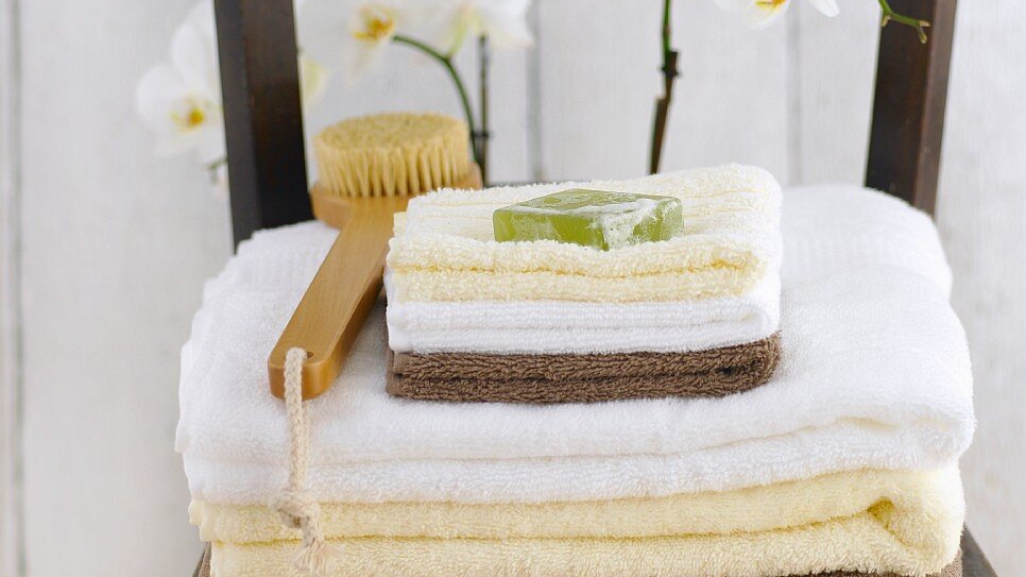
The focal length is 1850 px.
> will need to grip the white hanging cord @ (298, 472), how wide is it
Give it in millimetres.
8 mm
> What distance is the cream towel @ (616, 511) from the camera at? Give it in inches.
32.1 in
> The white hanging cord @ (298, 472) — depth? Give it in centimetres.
78.0 cm
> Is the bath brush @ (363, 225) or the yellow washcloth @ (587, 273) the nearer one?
The yellow washcloth
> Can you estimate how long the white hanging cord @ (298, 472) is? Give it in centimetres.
9.5 cm
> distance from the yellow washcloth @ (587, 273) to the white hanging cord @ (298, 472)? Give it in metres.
0.151 m
